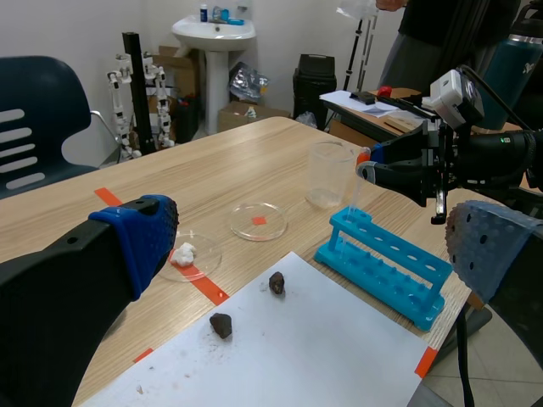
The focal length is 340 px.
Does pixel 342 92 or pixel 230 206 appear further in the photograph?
pixel 342 92

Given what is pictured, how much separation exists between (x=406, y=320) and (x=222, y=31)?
2.294 metres

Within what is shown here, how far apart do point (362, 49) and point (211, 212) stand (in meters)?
2.318

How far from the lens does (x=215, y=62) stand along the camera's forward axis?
7.379ft

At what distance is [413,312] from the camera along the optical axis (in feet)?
1.245

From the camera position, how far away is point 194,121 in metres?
2.381

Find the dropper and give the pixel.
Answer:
[355,193]

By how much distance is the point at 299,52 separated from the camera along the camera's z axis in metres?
2.533

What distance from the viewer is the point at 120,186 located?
1.844 feet

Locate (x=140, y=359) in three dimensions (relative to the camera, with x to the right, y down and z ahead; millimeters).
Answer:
(-130, 146, 321)

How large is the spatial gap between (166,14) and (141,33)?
1.162 ft

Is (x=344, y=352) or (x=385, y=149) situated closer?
(x=344, y=352)

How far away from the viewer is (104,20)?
1713 millimetres

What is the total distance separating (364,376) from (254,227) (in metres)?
0.254

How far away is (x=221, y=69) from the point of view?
2.287 metres

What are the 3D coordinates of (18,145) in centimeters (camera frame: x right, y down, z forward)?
(-73.9, -18.5, 95.1)

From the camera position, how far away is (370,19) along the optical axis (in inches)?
84.56
